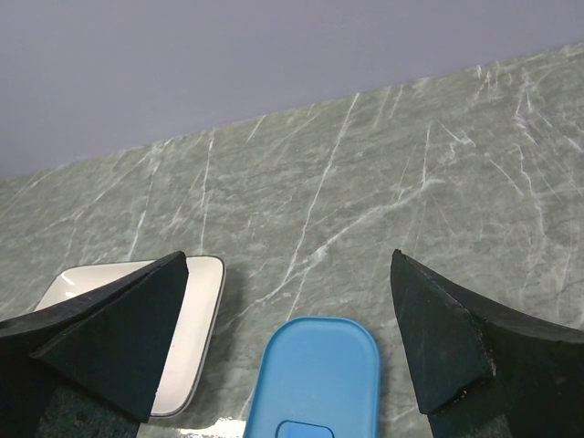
Left or right: which way must the jaws travel to line up with the white plate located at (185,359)?
left
How far to go forward till I'm level with the white plate? A rough figure will do. Spell it out.
three centimetres
fingers to the blue lid located at (317,385) how far
A rough figure will do. Spell it out.
eighteen centimetres
